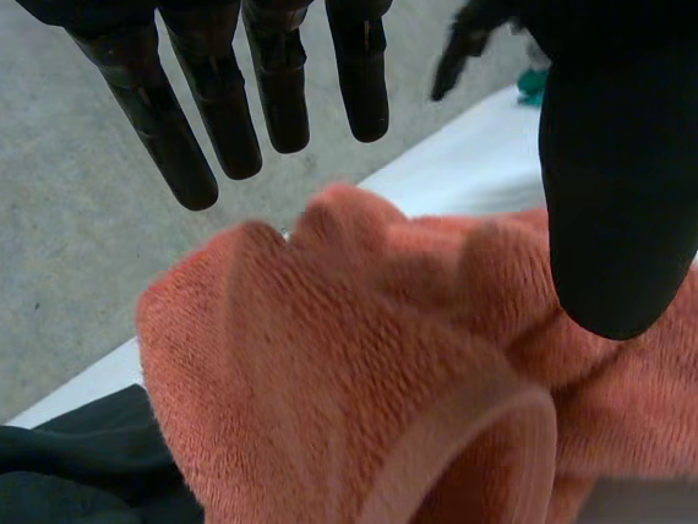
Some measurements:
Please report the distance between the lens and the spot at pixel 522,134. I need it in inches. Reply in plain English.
The camera is separated from the spot at pixel 522,134 by 22.9 in.
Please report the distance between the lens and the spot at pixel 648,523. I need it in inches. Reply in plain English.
The camera is separated from the spot at pixel 648,523 by 6.7 in.
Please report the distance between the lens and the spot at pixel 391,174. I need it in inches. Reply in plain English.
The camera is separated from the spot at pixel 391,174 by 29.7 in.
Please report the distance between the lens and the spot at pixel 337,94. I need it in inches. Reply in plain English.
The camera is separated from the spot at pixel 337,94 by 31.0 in.
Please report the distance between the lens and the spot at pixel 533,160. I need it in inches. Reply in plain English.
The camera is separated from the spot at pixel 533,160 by 18.7 in.
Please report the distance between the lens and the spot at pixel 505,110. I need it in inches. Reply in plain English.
The camera is separated from the spot at pixel 505,110 by 29.8 in.
